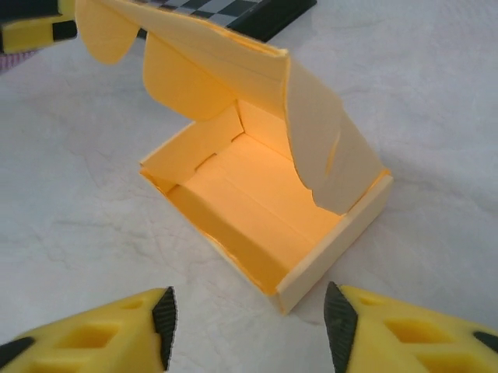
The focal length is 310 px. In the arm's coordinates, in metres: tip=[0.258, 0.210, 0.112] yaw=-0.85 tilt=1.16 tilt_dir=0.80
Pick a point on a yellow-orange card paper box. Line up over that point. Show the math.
Yellow-orange card paper box: at (272, 172)
Where the gripper would land: (283, 365)
Offset right in the image ≈ 0.003 m
Offset up in the image ≈ 0.143 m
Image right, in the arm's axes = (cos(yaw), sin(yaw)) = (cos(-0.85), sin(-0.85)) = (0.660, -0.751)
Image up, in the arm's axes = (-sin(yaw), cos(yaw)) = (0.751, 0.660)
Move = offset right · image right + offset up · image up = 0.003 · (0.660, -0.751) + 0.143 · (0.751, 0.660) = (0.109, 0.092) m
New position = tip + move = (0.258, 0.210) + (0.109, 0.092) = (0.367, 0.302) m
Length of the move = √(0.109² + 0.092²) = 0.143 m
Lined up to begin with (within 0.02 m)? 0.143 ≥ 0.02, so no
